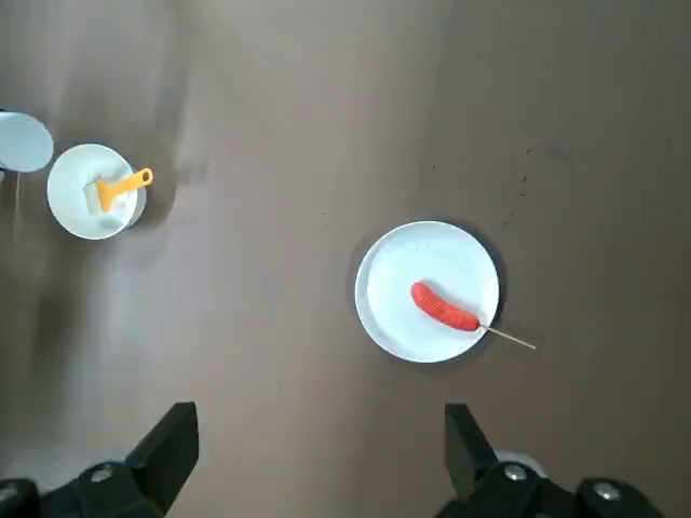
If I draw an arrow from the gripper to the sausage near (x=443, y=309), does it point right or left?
Right
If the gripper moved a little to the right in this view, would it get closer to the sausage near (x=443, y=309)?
Yes
